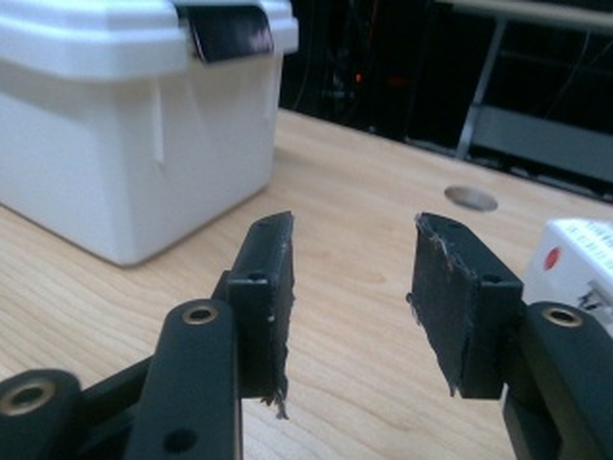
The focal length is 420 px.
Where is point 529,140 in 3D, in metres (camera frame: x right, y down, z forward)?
(0.811, -0.323, 1.490)

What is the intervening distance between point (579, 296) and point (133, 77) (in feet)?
0.671

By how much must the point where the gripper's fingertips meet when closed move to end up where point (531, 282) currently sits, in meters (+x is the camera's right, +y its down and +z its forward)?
(0.087, 0.016, 0.066)

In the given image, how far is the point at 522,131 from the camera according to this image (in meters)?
1.488

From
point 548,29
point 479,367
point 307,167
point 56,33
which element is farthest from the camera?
point 548,29

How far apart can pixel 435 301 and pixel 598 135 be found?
5.453 feet

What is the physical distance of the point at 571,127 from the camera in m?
1.420

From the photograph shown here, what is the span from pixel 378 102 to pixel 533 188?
147.2 cm

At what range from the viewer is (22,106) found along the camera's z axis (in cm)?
22.0

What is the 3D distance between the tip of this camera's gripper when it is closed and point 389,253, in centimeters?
19.4

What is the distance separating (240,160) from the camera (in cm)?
30.0

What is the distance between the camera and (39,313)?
0.724 ft

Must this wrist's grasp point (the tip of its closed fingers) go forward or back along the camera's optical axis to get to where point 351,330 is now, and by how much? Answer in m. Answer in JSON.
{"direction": "forward", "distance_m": 0.120}

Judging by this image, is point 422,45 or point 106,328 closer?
point 106,328

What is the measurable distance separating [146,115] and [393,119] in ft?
5.508

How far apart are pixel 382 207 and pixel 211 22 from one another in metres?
0.202

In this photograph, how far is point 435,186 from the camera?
1.322 ft

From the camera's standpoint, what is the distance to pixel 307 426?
0.182 m

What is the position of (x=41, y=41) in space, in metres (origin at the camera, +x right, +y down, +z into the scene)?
(-0.113, -0.080, 0.178)

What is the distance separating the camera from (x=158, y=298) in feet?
0.782

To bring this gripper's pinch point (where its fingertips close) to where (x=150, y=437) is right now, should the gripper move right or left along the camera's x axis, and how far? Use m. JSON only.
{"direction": "left", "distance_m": 0.029}

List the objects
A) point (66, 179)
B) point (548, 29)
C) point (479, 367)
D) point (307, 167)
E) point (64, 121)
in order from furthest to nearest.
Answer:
point (548, 29) > point (307, 167) > point (66, 179) > point (64, 121) > point (479, 367)

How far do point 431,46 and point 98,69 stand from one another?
1.591 meters

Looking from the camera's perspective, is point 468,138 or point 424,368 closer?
point 424,368

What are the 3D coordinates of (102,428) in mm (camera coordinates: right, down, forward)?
(-30, 29, 62)

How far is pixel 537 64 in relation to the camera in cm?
144.2

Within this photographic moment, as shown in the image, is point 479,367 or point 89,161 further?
point 89,161
